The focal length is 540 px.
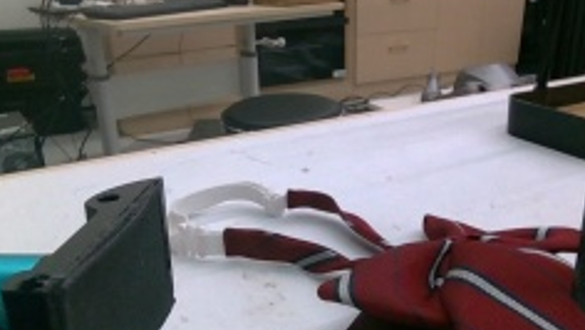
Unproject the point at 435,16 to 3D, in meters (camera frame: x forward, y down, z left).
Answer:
(3.062, -0.848, -0.816)

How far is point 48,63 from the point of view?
2.429 metres

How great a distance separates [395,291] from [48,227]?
217 mm

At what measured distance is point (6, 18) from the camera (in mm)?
2581

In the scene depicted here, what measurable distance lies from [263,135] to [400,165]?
0.408ft

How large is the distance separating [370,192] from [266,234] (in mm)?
99

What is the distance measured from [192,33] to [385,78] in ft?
4.203

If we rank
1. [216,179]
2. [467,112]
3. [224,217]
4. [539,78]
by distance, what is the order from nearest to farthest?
[224,217] → [216,179] → [539,78] → [467,112]

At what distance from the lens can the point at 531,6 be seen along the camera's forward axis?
10.849ft

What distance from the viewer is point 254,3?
1.745m

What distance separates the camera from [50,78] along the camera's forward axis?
2.454 metres

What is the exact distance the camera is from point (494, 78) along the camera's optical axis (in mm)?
2499

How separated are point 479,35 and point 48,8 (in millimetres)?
2472

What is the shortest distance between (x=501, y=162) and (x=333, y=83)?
265.7 cm

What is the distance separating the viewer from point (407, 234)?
28.2cm

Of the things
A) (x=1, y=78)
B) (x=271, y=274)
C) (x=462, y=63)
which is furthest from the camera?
(x=462, y=63)

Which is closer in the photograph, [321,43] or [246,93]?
[246,93]

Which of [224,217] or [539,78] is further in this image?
[539,78]

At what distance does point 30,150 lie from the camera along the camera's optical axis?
1.538 metres

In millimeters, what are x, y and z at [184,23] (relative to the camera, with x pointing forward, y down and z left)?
(1439, -369, 280)

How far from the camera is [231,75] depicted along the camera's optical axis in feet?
6.903

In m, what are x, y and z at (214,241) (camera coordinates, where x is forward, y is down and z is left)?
(0.268, 0.038, 0.038)

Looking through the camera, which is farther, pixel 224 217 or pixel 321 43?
pixel 321 43
